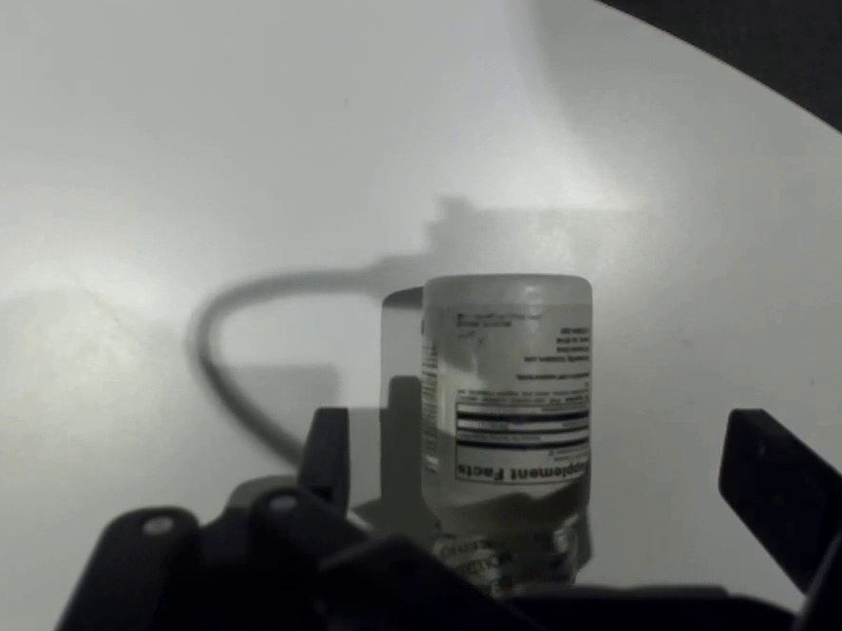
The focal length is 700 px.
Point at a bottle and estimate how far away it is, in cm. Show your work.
Location: (508, 370)
Edges: (421, 432), (590, 432)
Span in the image = 590 − 421 = 169 px
Real span ≈ 4.5 cm
Depth = focal length × real span / span in the image = 700 × 4.5 / 169 = 18.6 cm
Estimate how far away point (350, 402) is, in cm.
21.9
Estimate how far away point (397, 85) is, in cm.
21.5
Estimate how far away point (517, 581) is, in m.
0.18
